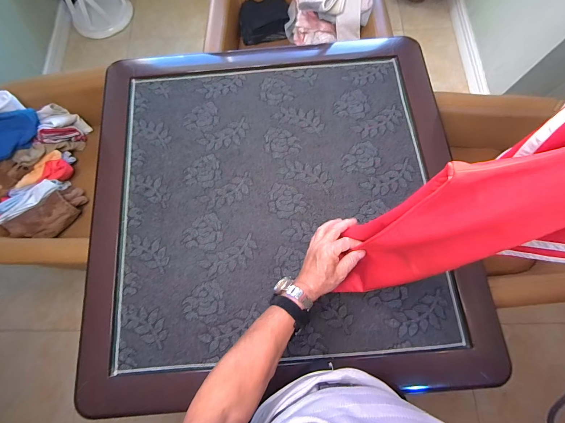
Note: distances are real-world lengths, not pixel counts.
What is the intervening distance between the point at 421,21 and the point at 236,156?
1.878 metres

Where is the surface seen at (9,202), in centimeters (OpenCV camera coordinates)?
(-90.8, -3.1, 88.1)

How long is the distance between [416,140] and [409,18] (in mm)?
1603

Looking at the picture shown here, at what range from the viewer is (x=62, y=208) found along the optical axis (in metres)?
0.923

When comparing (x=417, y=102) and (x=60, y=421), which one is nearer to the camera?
(x=417, y=102)

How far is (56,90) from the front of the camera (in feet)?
3.740

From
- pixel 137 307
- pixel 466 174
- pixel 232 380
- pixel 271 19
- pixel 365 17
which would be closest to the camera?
pixel 466 174

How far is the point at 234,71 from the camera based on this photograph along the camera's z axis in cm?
85.6

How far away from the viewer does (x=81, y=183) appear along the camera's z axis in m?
1.060

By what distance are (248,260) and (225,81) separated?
541mm

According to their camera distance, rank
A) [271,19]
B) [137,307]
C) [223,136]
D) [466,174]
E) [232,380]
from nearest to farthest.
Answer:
[466,174], [232,380], [137,307], [223,136], [271,19]

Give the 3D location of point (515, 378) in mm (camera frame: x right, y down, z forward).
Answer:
(1031, 746, 1283)

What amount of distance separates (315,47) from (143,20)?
171.7 centimetres

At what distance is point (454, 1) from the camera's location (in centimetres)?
183.0

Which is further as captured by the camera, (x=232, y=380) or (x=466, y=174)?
(x=232, y=380)

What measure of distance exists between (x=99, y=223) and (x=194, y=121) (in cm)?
38.2

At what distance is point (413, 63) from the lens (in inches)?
33.53

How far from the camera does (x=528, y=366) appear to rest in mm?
1295

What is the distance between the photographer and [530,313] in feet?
4.439

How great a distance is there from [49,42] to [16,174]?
4.129ft

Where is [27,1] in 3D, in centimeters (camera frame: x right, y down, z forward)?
(-142.2, -116.6, 150.0)

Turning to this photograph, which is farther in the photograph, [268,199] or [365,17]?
[365,17]

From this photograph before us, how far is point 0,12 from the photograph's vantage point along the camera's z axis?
1.374 meters
